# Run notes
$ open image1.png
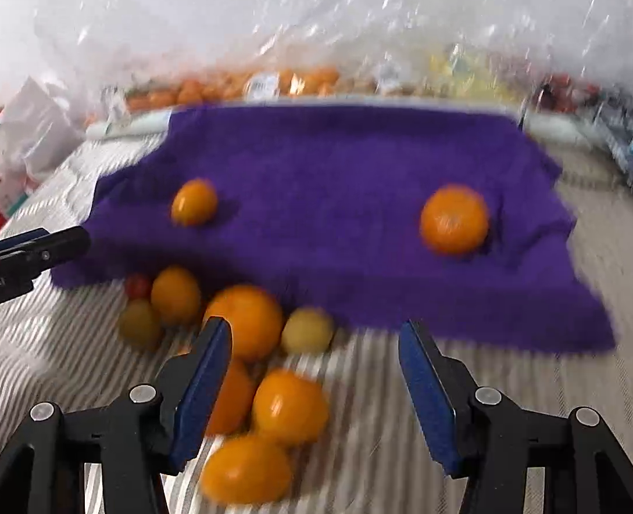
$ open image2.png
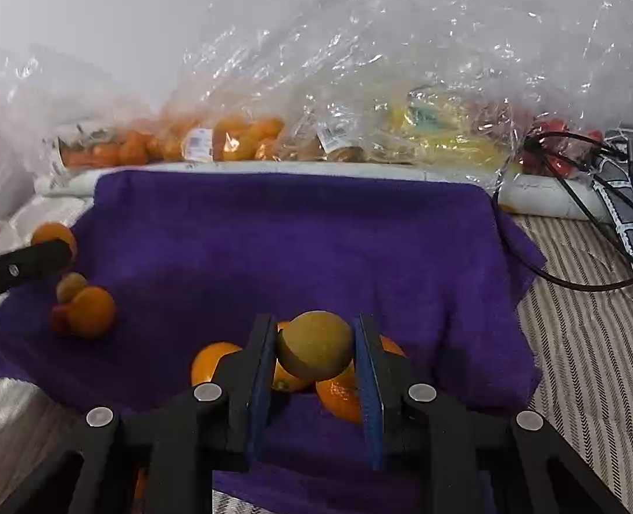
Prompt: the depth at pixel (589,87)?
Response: Relative to the camera, pixel (589,87) sits at a depth of 25.4 centimeters.

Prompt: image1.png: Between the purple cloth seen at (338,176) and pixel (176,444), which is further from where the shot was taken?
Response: Between the purple cloth seen at (338,176) and pixel (176,444), the one that lies farther from the camera is the purple cloth seen at (338,176).

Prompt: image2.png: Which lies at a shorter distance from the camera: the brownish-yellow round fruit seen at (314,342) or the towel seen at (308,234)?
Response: Between the brownish-yellow round fruit seen at (314,342) and the towel seen at (308,234), the one more in the foreground is the brownish-yellow round fruit.

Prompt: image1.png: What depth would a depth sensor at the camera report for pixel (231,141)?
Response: From the lens, pixel (231,141) is about 34.3 centimeters away.

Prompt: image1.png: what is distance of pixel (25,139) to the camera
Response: Pixel (25,139) is at a depth of 44.3 centimeters.

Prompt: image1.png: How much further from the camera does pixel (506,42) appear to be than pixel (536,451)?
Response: From the camera, pixel (506,42) is more distant than pixel (536,451) by 24.0 centimeters.

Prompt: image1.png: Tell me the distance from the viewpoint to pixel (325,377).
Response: From the look of it, pixel (325,377) is 17.5 centimeters from the camera.

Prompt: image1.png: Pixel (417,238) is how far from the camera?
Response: The distance between the camera and pixel (417,238) comes out to 22.8 centimeters.

